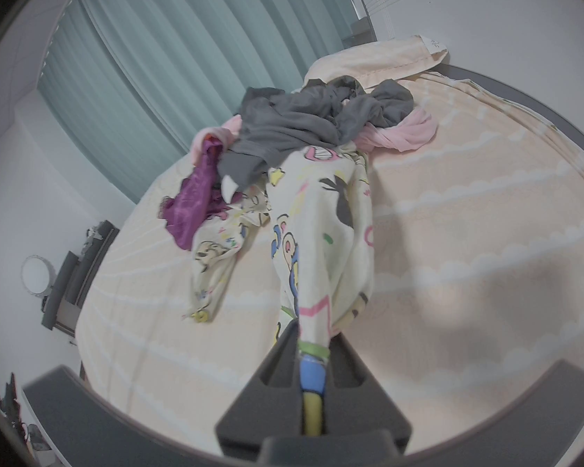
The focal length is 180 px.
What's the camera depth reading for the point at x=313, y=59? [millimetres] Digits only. 917
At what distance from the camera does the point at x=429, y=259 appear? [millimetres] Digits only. 119
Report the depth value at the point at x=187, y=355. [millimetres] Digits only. 177
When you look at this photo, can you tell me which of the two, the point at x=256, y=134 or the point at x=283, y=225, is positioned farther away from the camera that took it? point at x=256, y=134
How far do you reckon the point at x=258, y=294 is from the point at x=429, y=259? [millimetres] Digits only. 162
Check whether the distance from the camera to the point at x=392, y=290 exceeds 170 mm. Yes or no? no
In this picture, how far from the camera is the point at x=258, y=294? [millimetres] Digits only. 181
